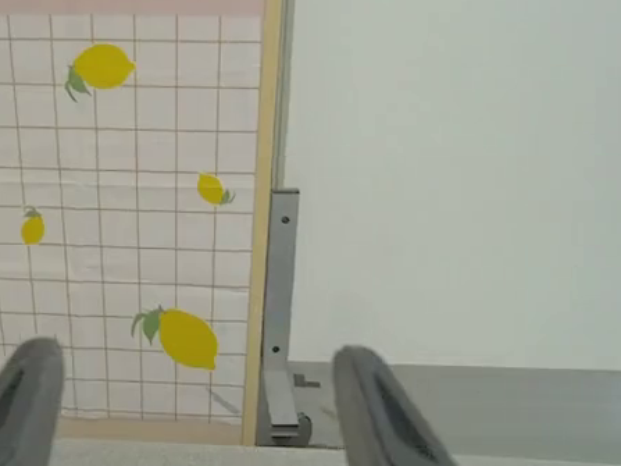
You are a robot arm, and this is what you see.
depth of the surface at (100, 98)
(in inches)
31.9

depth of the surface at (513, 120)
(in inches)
40.1

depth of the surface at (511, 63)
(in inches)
39.1

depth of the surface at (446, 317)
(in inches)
43.6

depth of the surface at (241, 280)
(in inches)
35.2

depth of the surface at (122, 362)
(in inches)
36.0

